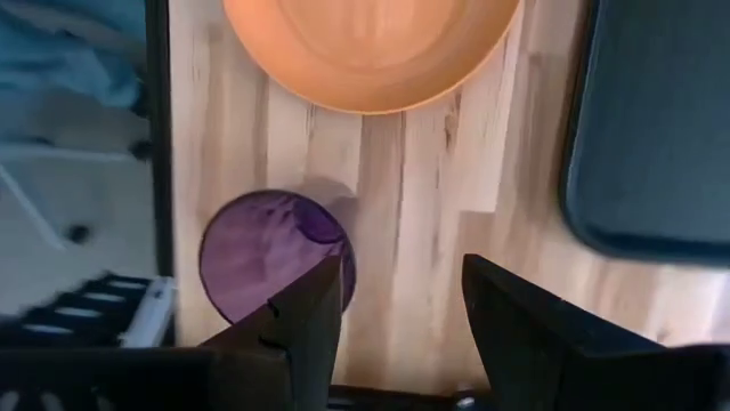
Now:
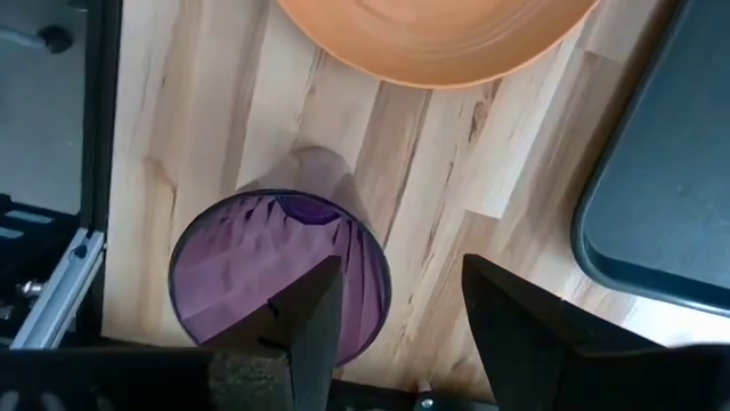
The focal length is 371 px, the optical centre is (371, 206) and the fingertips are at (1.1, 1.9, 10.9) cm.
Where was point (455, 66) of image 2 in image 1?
[415, 90]
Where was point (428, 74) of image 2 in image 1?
[393, 101]
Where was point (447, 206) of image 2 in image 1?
[443, 209]
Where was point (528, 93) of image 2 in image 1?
[489, 100]
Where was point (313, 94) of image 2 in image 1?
[312, 138]
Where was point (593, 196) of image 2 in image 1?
[572, 176]
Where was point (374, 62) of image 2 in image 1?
[353, 102]
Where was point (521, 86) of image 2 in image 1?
[481, 95]
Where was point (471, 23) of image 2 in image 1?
[424, 54]
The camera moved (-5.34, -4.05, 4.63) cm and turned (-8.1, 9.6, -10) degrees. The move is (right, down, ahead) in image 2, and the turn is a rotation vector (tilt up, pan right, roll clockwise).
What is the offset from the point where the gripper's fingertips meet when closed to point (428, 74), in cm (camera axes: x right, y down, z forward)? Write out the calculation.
In image 1: (393, 101)
Lens distortion: small
Without the rotation = (393, 101) rotated by (8.1, -9.6, 10) degrees = (354, 42)
Disparity in x = 354 - 428 = -74 px
Pixels from centre = 354 - 371 = -17 px
Depth = (focal length * move right - pixels from centre * move ahead) / disparity = (371 * (-5.34) - (-17) * 4.63) / (-74) = (-1981.14 - (-78.71)) / (-74) = -1902.43 / (-74) = 25.7 cm
Right of the camera = (x - centre x) * depth / focal length = (428 - 371) * 25.7 / 371 = 3.9 cm
Down from the camera = (y - centre y) * depth / focal length = (74 - 206) * 25.7 / 371 = -9.1 cm
From the fingertips = (right, down, depth) - fingertips = (3.9, -9.1, 25.7) - (1.1, 1.9, 10.9) = (2.8, -11.0, 14.8) cm
If I closed now, would that point be between the fingertips? no
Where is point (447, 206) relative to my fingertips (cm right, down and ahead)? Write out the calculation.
In image 1: (443, 209)
Lens distortion: small
Without the rotation = (443, 209) rotated by (8.1, -9.6, 10) degrees = (383, 164)
Disparity in x = 383 - 447 = -64 px
Pixels from centre = 383 - 371 = 12 px
Depth = (focal length * move right - pixels from centre * move ahead) / disparity = (371 * (-5.34) - 12 * 4.63) / (-64) = (-1981.14 - 55.56) / (-64) = -2036.7 / (-64) = 31.8 cm
Right of the camera = (x - centre x) * depth / focal length = (447 - 371) * 31.8 / 371 = 6.5 cm
Down from the camera = (y - centre y) * depth / focal length = (206 - 206) * 31.8 / 371 = 0.0 cm
From the fingertips = (right, down, depth) - fingertips = (6.5, 0.0, 31.8) - (1.1, 1.9, 10.9) = (5.4, -1.9, 20.9) cm
If I closed now, would that point be between the fingertips? no
